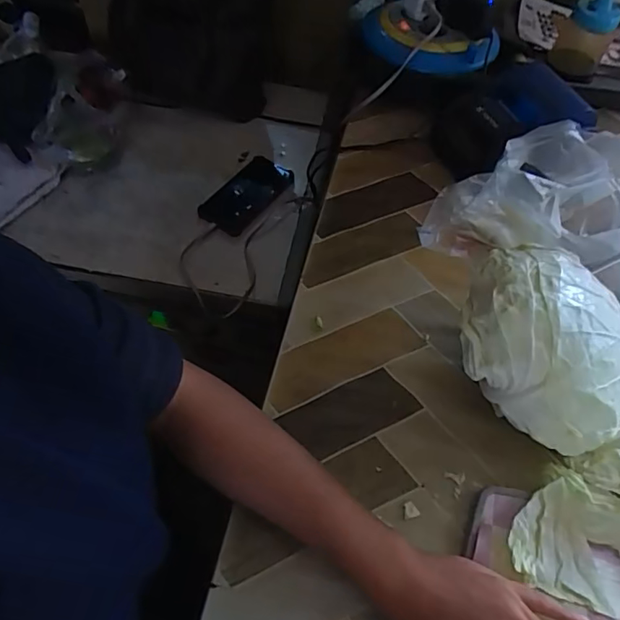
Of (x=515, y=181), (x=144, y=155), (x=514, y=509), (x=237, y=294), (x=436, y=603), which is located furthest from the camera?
(x=144, y=155)

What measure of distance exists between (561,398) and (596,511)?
9.4cm

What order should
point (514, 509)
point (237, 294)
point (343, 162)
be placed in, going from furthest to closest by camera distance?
point (237, 294), point (343, 162), point (514, 509)

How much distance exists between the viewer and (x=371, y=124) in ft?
2.173

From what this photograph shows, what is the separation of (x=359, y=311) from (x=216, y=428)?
19.8cm

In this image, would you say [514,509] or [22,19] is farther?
[22,19]

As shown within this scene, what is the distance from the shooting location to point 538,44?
2.586 ft

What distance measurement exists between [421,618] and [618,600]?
15.4 cm

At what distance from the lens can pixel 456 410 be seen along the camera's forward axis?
455 mm

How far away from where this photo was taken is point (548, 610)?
35.8 centimetres

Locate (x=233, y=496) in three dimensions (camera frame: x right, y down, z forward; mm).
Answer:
(-56, 136, 382)

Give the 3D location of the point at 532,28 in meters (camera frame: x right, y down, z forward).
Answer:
(0.350, -0.443, 0.820)

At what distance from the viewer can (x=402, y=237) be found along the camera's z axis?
1.869 feet

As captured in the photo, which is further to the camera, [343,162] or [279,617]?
[343,162]

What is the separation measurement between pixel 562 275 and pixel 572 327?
43 millimetres

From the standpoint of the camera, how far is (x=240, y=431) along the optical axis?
382 millimetres

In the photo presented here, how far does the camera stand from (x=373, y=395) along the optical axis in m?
0.466

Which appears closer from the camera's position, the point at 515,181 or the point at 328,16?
the point at 515,181

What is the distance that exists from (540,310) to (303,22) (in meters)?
0.659

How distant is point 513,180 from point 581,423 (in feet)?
0.685

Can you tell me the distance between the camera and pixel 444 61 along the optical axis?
655 mm

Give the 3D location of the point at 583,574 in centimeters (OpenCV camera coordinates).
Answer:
(19.8, 19.2, 37.8)

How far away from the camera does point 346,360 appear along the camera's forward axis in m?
0.484
